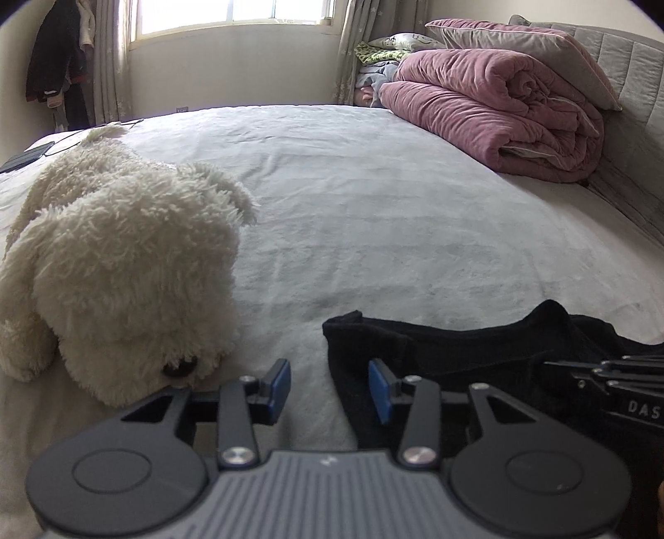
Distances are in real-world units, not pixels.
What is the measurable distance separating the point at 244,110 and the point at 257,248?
855mm

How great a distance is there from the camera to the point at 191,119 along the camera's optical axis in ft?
2.491

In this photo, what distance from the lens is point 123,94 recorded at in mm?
1364

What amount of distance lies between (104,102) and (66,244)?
84.89 inches

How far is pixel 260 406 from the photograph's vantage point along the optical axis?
10.1cm

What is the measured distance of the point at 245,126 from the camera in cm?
64.0

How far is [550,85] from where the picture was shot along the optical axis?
486 mm

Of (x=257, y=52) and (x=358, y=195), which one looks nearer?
(x=358, y=195)

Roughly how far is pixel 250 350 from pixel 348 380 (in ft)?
0.207

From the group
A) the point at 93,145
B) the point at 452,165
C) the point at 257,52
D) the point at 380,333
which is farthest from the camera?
the point at 257,52

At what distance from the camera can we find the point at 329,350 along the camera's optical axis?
18.5cm

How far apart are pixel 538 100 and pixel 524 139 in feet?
0.447

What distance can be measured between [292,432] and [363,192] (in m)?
0.310

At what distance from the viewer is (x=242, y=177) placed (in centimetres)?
39.3

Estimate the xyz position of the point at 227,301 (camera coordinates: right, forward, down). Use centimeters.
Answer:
(-5.7, 17.1, 0.5)

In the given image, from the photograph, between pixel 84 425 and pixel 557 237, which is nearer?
pixel 84 425

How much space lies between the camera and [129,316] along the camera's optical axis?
117 millimetres

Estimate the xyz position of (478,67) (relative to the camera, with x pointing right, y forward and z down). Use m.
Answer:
(0.347, 0.514, -0.520)

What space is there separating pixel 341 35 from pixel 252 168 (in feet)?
6.115

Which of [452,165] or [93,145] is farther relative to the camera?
[452,165]

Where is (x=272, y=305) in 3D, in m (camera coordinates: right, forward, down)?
(-0.039, 0.217, 0.009)

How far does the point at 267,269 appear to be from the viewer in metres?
0.248

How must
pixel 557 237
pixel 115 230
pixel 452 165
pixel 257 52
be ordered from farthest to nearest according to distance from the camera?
pixel 257 52, pixel 452 165, pixel 557 237, pixel 115 230
